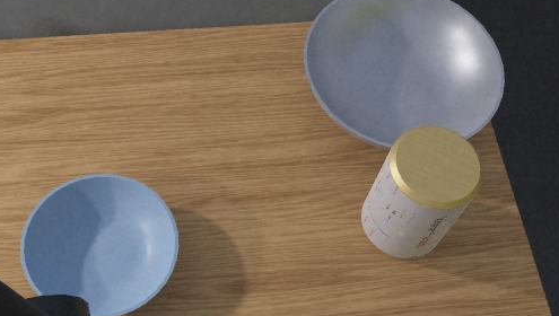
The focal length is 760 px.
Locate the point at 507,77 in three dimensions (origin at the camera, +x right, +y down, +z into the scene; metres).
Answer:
(0.487, -0.172, 1.666)

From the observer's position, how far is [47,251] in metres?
0.62

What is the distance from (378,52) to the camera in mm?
774

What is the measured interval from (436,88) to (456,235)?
155 mm

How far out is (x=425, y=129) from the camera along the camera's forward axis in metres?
0.61

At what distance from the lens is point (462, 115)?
0.73 m

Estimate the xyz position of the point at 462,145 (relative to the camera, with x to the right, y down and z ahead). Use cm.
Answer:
(14.3, -1.0, 60.5)

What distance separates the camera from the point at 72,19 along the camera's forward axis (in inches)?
43.76

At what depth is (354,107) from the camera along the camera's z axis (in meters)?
0.74

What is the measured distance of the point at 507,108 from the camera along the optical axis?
1625 millimetres

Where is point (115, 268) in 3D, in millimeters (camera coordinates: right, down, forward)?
(-139, 93, 631)

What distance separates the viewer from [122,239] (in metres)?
0.64

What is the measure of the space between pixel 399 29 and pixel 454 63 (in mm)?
65

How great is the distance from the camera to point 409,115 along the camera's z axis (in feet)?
2.43
